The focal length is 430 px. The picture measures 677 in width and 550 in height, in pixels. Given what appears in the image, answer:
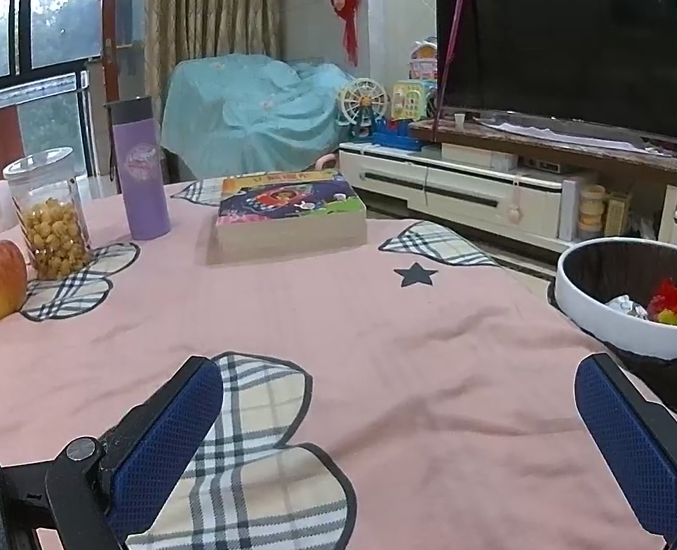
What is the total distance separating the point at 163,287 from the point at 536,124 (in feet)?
5.074

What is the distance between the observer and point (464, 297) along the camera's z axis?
39.3 centimetres

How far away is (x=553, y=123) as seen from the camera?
1427 mm

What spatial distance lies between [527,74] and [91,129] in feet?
12.096

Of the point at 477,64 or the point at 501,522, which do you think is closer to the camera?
the point at 501,522

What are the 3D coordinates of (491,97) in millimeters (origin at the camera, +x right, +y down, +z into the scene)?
(618, -726, 1590)

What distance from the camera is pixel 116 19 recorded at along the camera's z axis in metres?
2.160

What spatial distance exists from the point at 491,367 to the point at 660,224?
1303 millimetres

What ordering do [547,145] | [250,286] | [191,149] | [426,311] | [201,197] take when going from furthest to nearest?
[191,149] → [547,145] → [201,197] → [250,286] → [426,311]

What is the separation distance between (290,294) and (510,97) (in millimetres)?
1512

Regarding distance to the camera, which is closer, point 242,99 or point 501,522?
point 501,522

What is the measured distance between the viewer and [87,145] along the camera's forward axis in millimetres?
3449

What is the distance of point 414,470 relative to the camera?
0.226 meters

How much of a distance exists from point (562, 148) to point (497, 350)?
1.264 metres

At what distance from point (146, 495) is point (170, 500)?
0.172 metres

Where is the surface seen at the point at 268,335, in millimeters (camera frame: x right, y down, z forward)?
(-60, 51, 361)

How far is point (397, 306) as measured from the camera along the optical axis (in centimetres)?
39.1

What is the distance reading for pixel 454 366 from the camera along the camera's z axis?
1.004 feet

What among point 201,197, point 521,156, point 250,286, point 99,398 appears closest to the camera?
point 99,398

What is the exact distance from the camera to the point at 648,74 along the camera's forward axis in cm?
104.8

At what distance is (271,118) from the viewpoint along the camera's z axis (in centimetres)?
204.1

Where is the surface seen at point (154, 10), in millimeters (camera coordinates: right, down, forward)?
(-1189, -1559, 2120)

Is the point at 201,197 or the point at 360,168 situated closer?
the point at 201,197
